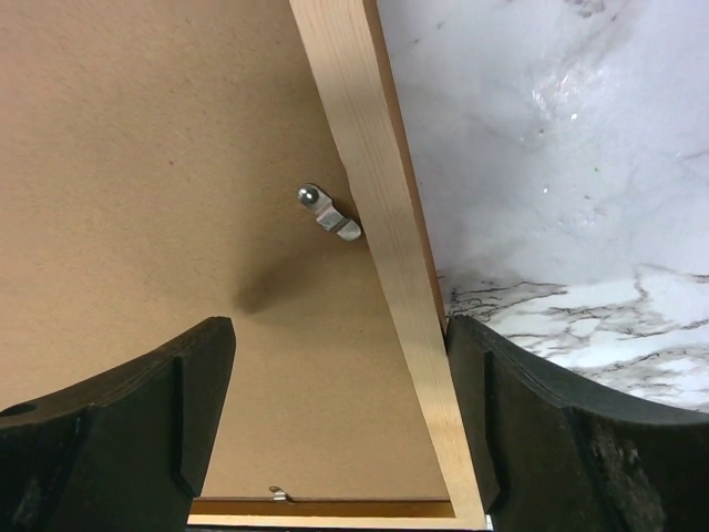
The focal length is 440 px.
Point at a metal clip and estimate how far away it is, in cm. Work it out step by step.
Pixel: (311, 196)
Edges: (301, 187), (353, 239)
Size in pixels = √((353 - 301)² + (239 - 187)²) = 74 px
Actual size ≈ 2.3 cm
Depth = focal length · actual size / size in pixels = 440 · 2.3 / 74 = 13.7 cm
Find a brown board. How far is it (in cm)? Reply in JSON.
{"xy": [163, 124], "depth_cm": 12.1}
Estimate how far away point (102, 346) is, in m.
0.186
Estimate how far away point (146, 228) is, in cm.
14.5
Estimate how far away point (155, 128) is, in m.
0.122
